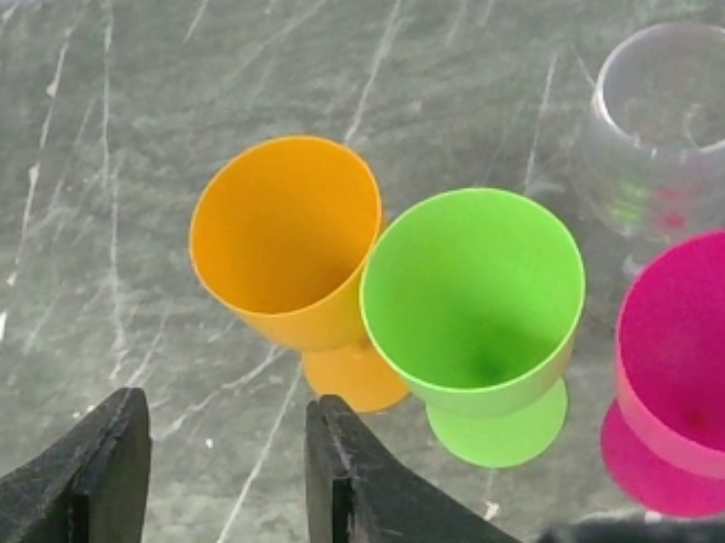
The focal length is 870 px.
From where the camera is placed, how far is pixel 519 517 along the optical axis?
0.458 meters

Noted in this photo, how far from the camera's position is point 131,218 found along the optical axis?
581mm

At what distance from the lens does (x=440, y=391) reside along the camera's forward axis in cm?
32.7

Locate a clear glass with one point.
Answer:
(677, 120)

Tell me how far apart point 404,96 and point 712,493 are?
29.6 centimetres

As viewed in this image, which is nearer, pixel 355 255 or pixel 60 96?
pixel 355 255

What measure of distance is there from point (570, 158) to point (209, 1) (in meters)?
0.292

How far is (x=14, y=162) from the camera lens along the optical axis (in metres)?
0.622

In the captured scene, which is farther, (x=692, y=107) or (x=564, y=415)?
(x=564, y=415)

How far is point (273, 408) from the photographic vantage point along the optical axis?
0.507 m

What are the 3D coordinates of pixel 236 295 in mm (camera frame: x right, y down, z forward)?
(-57, 11, 386)

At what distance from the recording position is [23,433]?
53.3 centimetres

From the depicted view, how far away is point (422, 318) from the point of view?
15.61 inches

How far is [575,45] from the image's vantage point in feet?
1.855

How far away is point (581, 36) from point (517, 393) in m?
0.311

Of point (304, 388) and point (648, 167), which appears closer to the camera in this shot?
point (648, 167)

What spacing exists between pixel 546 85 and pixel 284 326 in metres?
0.281

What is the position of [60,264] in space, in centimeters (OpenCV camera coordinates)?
(-20.6, -0.5, 57.9)
